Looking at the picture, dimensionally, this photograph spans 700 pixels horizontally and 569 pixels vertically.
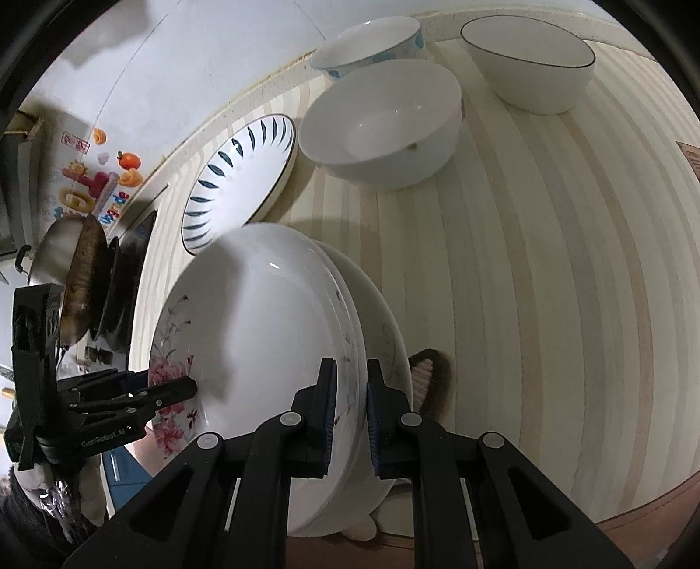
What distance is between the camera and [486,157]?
150mm

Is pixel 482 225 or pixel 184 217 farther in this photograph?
pixel 184 217

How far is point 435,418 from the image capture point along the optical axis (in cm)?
13.4

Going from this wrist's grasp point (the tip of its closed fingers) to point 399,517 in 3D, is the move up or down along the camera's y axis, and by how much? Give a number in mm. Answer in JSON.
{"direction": "down", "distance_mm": 99}

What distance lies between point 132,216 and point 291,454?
76.5 centimetres

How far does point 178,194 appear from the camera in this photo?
14.88 inches

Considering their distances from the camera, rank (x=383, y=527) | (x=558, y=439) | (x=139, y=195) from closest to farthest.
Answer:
(x=558, y=439), (x=383, y=527), (x=139, y=195)

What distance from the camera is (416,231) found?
0.537 ft

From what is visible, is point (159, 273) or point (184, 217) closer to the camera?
point (184, 217)

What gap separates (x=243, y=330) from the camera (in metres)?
0.171

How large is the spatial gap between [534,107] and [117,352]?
72.5 cm

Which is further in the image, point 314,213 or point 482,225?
point 314,213

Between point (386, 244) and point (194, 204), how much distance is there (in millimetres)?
265

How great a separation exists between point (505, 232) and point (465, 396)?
9.7 centimetres

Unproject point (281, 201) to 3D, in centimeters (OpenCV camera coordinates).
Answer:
(-6.0, -8.8, 22.9)

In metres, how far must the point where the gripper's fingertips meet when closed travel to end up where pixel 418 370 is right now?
0.042

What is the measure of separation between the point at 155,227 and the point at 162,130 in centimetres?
18.5

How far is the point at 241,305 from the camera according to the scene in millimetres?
173

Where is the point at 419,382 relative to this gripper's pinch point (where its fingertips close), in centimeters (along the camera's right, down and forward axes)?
(3.9, 1.0, 1.4)

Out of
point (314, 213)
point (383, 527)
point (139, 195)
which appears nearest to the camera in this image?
point (383, 527)

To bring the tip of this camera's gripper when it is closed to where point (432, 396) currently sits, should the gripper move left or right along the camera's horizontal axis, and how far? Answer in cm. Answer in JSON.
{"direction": "right", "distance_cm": 4.6}

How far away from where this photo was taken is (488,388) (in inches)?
4.89

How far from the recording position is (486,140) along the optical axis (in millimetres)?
152

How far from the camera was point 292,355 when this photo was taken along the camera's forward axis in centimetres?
14.7

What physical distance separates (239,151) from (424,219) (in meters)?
0.261

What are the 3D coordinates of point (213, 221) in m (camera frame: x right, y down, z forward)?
(-0.157, -0.091, 0.281)

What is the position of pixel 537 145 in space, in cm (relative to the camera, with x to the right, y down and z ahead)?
(13.5, -10.9, 13.3)
